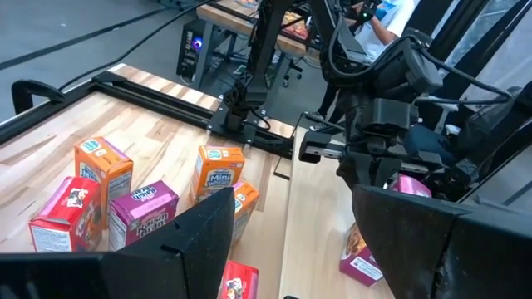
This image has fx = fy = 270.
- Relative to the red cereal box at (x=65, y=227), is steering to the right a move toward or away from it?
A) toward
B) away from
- B
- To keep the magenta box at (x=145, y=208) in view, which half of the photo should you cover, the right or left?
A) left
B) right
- B
